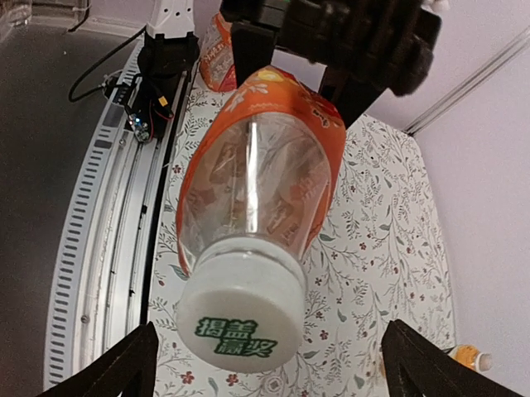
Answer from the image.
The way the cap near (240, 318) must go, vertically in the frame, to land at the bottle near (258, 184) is up.
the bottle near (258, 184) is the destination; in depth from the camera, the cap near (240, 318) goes farther
